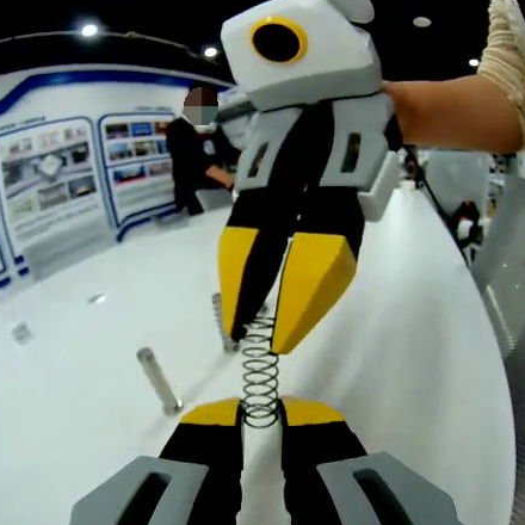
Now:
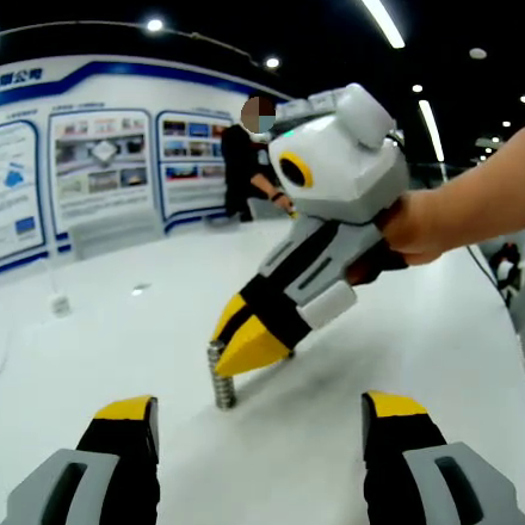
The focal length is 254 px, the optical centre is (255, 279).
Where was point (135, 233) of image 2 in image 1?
[88, 243]
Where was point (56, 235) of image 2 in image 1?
[15, 259]
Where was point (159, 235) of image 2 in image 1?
[112, 242]
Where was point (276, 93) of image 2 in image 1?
[216, 82]
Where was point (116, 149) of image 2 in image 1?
[61, 161]
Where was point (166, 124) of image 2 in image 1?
[108, 128]
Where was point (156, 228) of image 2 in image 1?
[108, 236]
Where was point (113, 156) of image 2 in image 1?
[60, 169]
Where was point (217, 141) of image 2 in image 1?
[161, 137]
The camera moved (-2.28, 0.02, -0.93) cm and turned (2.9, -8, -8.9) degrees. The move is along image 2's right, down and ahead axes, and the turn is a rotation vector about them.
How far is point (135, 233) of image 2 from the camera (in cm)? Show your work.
In image 1: (88, 243)
Lens distortion: too large to triangulate
Estimated depth ≈ 100.8 cm
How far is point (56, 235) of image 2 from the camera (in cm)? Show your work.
In image 1: (15, 259)
Lens distortion: too large to triangulate
Estimated depth ≈ 151.8 cm
